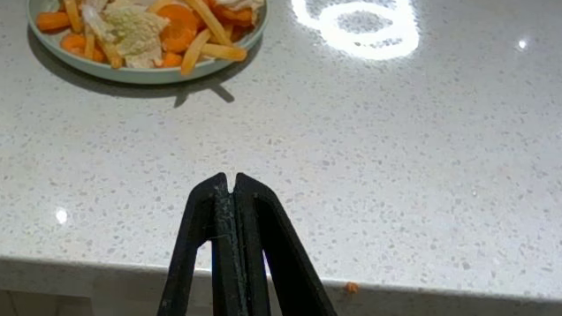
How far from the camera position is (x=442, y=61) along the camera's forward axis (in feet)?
1.722

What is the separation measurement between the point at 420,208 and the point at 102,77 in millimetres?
240

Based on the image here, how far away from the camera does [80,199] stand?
350 millimetres

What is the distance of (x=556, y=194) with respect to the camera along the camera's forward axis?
16.63 inches

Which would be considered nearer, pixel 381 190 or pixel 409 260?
pixel 409 260

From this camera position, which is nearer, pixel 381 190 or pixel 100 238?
pixel 100 238

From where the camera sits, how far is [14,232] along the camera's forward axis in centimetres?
32.3

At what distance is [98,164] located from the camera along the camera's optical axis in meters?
0.374

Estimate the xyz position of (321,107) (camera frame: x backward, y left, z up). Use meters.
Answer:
(-0.455, -0.028, 0.037)

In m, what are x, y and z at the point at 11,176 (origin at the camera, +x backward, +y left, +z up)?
(-0.355, 0.176, -0.011)

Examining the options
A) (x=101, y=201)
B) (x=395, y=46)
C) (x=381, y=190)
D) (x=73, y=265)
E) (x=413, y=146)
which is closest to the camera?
(x=73, y=265)

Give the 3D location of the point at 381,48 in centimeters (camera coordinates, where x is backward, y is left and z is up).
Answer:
(-52.9, -8.2, 9.2)

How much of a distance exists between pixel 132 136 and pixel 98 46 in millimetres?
89

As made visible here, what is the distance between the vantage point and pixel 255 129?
42.6 cm

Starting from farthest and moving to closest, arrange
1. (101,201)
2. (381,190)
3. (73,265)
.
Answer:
(381,190), (101,201), (73,265)

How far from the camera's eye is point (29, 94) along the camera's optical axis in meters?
0.417

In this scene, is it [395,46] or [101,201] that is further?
[395,46]

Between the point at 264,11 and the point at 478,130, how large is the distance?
7.66 inches

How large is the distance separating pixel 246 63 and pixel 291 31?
6.7 cm

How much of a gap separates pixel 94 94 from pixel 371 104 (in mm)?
212

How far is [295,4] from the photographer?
0.565m

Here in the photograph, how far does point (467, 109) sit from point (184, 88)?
0.219 meters

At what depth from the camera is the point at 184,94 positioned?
44.2 cm
